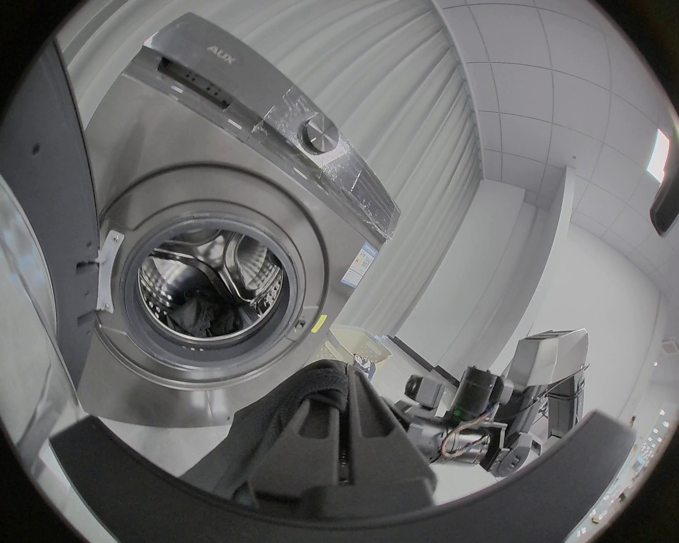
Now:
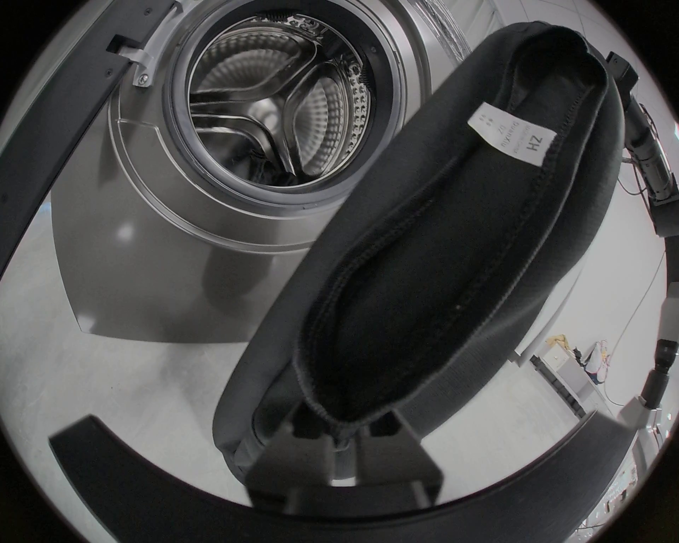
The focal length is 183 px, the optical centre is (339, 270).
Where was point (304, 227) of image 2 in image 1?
[229, 375]
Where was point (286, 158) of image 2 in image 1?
[230, 284]
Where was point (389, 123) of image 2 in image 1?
[287, 309]
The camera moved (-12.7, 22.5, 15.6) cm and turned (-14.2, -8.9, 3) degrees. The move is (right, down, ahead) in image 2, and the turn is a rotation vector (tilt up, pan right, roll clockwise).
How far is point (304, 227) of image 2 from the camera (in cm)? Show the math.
Match in image 1: (229, 375)
Lens distortion: too large to triangulate
Estimated depth ≈ 27.8 cm
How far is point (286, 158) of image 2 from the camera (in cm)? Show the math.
Match in image 1: (230, 284)
Lens distortion: too large to triangulate
Estimated depth ≈ 44.1 cm
